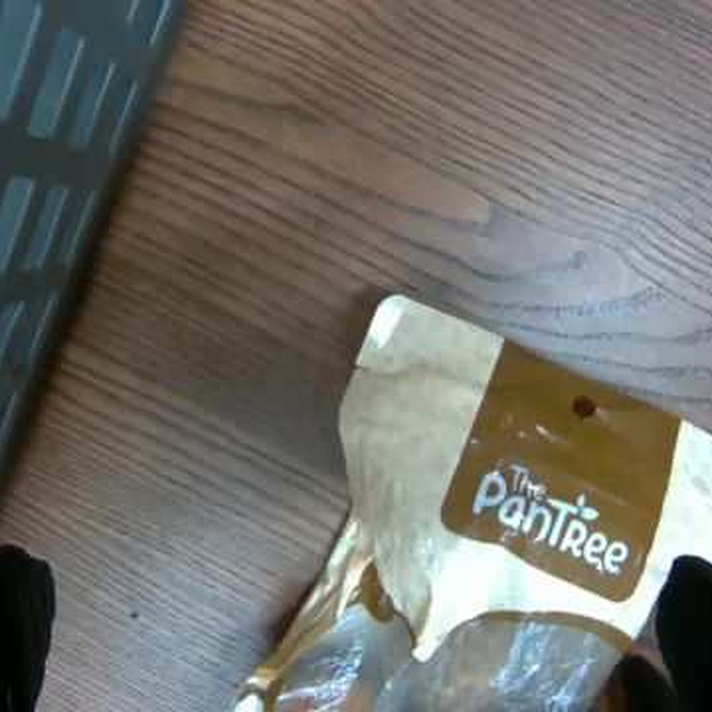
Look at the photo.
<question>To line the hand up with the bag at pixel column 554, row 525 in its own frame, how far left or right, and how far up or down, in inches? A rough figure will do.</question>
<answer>3 inches to the right / 3 inches down</answer>
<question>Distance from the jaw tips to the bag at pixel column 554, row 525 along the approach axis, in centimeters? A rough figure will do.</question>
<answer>about 9 centimeters</answer>
